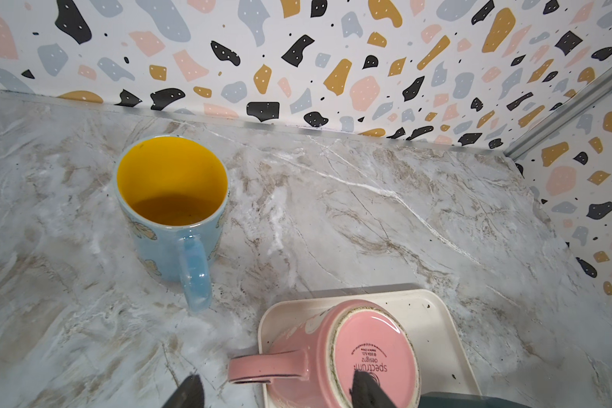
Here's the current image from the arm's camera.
The lateral move that lines the hand up with the mug near column 170, row 179 is 10 cm left.
To bring the tool in line with the handle near column 252, row 368, nudge it left.
